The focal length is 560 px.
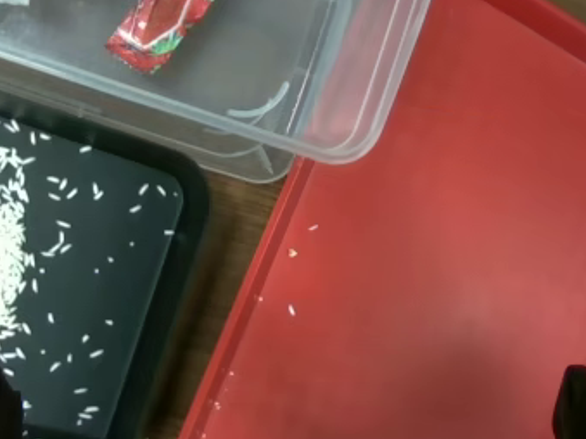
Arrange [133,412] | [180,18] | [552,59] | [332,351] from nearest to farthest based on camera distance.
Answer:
1. [180,18]
2. [133,412]
3. [332,351]
4. [552,59]

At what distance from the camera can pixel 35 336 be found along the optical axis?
287mm

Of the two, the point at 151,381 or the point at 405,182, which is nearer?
the point at 151,381

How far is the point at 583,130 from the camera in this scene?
1.223 ft

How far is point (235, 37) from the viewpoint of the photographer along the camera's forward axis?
304 mm

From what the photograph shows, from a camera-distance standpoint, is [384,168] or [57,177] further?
[384,168]

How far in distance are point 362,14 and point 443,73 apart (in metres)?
0.066

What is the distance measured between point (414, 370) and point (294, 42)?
0.210m

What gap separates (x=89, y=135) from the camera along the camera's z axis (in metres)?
0.286

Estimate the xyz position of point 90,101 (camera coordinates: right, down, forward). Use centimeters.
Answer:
(-10.3, -6.1, 28.3)

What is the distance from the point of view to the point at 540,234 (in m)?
0.369

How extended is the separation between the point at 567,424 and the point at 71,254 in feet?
0.832

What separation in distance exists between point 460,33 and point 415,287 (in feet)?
0.521

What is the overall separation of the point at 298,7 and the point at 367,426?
25.0 centimetres

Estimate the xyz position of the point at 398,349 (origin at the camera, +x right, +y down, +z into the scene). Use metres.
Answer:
(0.064, 0.079, 0.346)

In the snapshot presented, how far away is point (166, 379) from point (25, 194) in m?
0.123

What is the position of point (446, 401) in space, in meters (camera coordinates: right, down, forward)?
(0.097, 0.115, 0.359)

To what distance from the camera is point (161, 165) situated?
298mm

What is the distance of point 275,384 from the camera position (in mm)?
326

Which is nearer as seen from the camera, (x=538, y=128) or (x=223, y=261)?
(x=223, y=261)

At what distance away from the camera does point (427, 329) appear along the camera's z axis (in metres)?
0.351

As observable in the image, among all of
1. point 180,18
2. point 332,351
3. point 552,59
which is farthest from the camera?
point 552,59

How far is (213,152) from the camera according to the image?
30.4 cm
